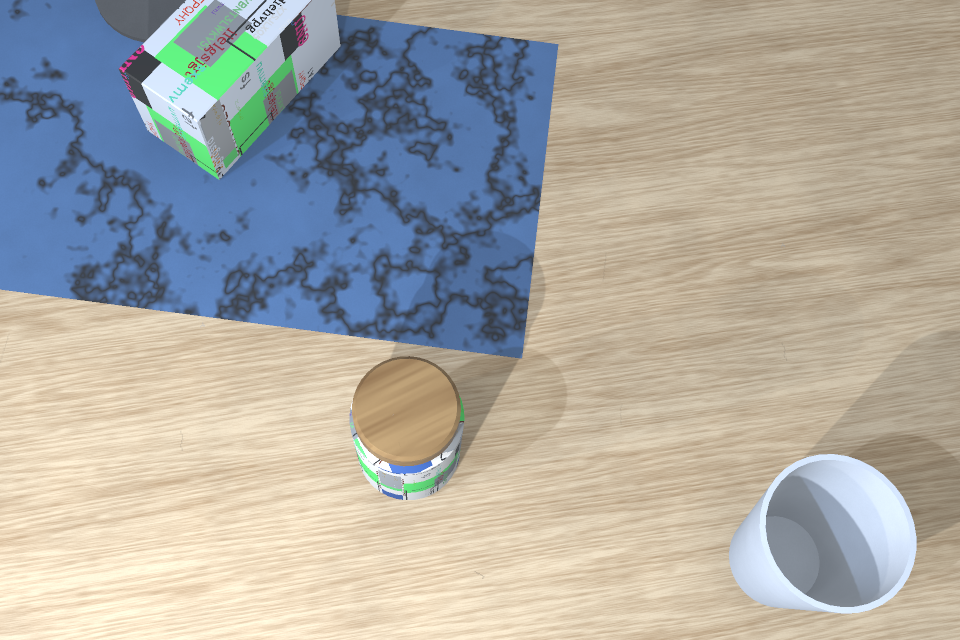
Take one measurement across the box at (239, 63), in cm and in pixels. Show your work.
Actual size ≈ 9.1 cm
Edges: (178, 8), (286, 105)
Size in the image = sqrt((286 - 178)^2 + (105 - 8)^2) = 145 px
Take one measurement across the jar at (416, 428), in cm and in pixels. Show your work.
Actual size ≈ 5.6 cm
Edges: (350, 428), (462, 428)
Size in the image = 462 - 350 = 112 px
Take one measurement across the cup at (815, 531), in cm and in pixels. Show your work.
Actual size ≈ 8.7 cm
Edges: (740, 525), (915, 540)
Size in the image = sqrt((915 - 740)^2 + (540 - 525)^2) = 176 px
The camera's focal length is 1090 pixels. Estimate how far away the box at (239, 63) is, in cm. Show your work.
Depth = focal length * actual size / size in the image = 1090 * 9.1 / 145 = 68.4 cm
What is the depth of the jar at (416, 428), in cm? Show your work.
Depth = focal length * actual size / size in the image = 1090 * 5.6 / 112 = 54.5 cm
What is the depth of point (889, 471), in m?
0.652
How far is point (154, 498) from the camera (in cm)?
62.6
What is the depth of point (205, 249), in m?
0.680
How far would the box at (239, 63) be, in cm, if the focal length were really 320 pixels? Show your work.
Depth = focal length * actual size / size in the image = 320 * 9.1 / 145 = 20.1 cm
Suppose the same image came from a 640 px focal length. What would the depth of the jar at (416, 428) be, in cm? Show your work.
Depth = focal length * actual size / size in the image = 640 * 5.6 / 112 = 32.0 cm
